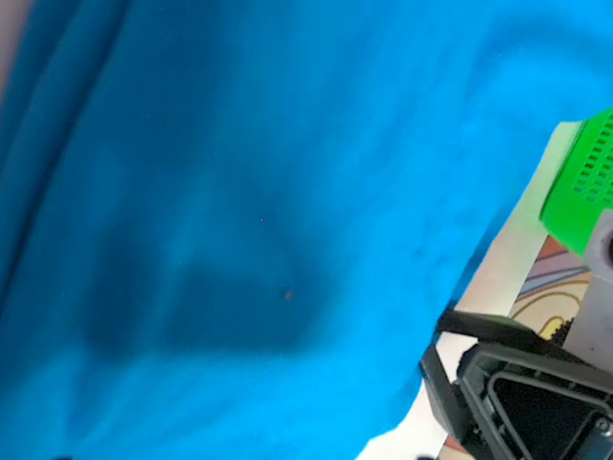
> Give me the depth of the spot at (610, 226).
Depth: 27.6 cm.
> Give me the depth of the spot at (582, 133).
Depth: 49.2 cm.
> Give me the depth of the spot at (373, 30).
Depth: 8.2 cm.
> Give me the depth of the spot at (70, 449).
Depth: 8.9 cm.
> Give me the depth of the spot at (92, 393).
Depth: 8.6 cm.
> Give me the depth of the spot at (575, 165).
Depth: 49.3 cm.
